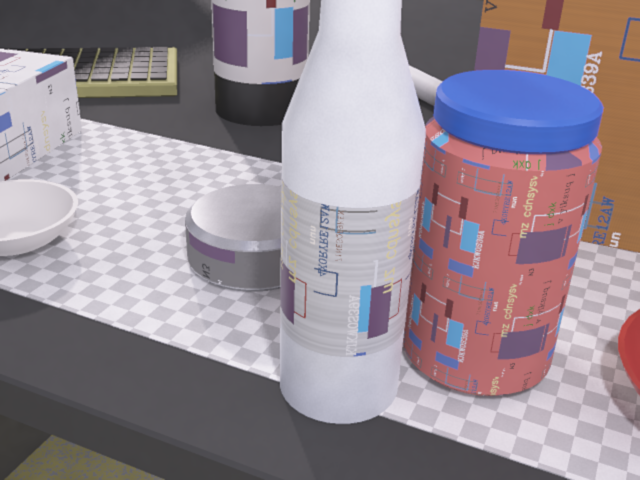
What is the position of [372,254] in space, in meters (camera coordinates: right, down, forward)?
(0.022, 0.006, 0.314)

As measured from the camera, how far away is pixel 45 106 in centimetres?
60.6

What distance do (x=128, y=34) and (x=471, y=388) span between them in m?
0.739

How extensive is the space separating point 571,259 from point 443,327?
6.7cm

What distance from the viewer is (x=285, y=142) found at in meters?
0.309

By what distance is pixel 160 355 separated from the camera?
399 mm

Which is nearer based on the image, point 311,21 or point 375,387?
point 375,387

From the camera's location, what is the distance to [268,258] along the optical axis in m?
0.439

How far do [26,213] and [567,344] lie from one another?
36.0 cm

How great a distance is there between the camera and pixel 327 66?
289 millimetres

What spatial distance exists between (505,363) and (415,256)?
67 mm

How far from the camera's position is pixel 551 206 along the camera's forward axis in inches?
12.66

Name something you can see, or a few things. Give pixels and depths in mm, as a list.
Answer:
- can (237,237): 439 mm

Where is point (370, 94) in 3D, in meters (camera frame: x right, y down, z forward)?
(0.019, -0.055, 0.287)

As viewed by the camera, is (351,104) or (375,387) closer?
(351,104)

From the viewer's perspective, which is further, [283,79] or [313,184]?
[283,79]

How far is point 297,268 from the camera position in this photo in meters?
0.327

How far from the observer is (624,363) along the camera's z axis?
360 millimetres
